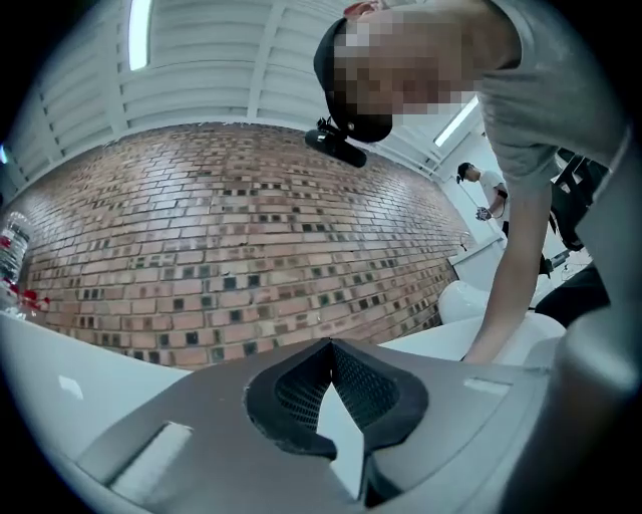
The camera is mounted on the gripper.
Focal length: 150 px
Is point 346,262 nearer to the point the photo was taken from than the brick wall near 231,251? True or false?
False
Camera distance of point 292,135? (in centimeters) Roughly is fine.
I'd estimate 120 cm.
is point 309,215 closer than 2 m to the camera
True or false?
True
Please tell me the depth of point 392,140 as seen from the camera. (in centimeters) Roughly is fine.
Depth: 175 cm.
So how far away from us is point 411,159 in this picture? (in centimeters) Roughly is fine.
I'd estimate 205 cm.
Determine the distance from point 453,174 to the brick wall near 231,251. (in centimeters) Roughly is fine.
Somewhere around 366 cm.
